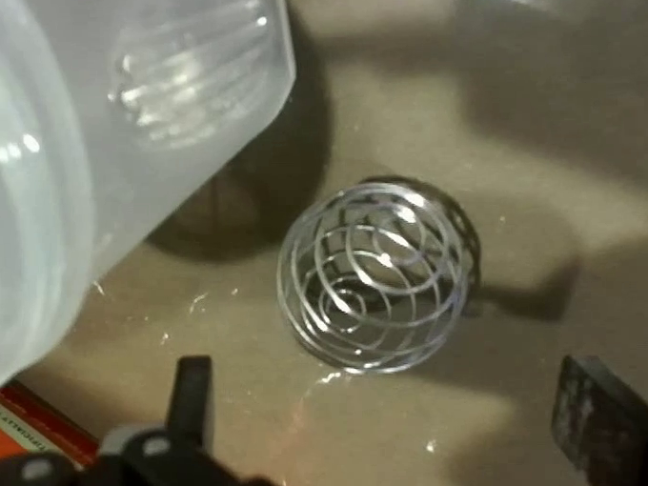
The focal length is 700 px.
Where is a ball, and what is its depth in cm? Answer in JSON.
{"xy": [374, 276], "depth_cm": 22.5}
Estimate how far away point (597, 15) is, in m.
0.166
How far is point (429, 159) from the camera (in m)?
0.199
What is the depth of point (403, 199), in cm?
20.8
